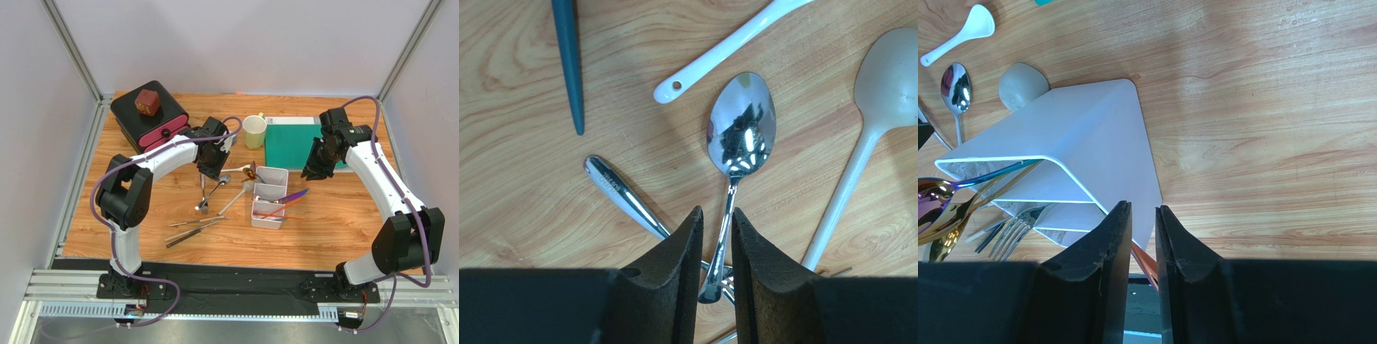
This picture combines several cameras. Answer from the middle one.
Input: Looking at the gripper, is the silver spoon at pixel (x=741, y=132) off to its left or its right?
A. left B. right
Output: B
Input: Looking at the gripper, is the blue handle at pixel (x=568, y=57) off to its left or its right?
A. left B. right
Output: A
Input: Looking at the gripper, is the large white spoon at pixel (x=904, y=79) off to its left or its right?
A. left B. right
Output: B
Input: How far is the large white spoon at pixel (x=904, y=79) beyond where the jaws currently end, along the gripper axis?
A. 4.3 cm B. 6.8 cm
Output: A
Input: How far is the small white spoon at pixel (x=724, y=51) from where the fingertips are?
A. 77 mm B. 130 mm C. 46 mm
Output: A
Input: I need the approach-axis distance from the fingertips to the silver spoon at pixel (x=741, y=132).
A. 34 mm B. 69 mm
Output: A
